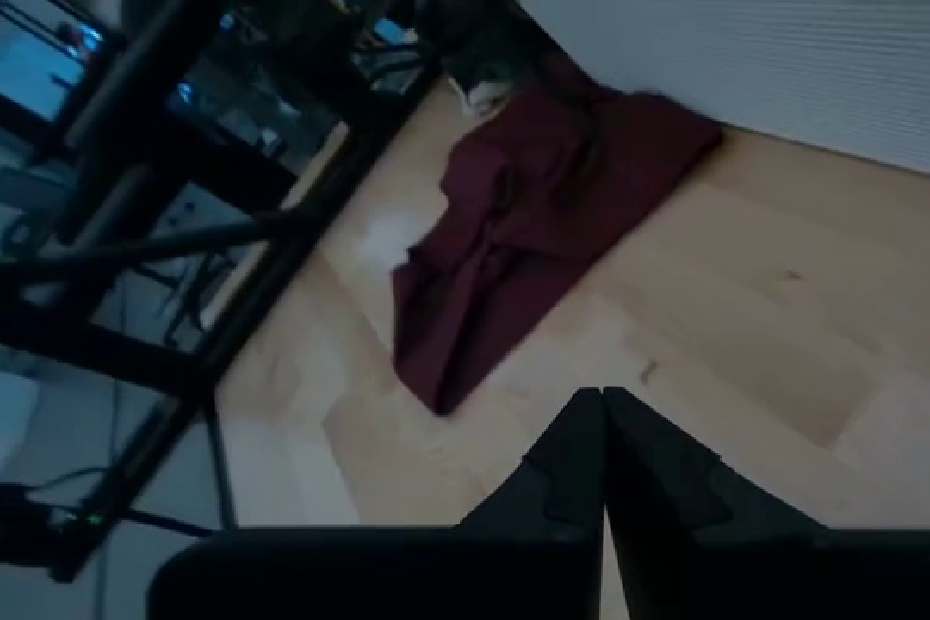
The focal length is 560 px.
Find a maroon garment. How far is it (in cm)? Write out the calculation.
Position in the image: (555, 179)
Edges: (394, 335), (637, 95)
Span in the image = sqrt((637 - 394)^2 + (335 - 95)^2) = 342 px
Physical span ≈ 23.7 cm
Distance from the camera = focal length * physical span / span in the image = 560 * 23.7 / 342 = 38.8 cm
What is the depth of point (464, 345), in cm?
38.0
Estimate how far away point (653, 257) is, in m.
0.32
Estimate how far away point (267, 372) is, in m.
0.57
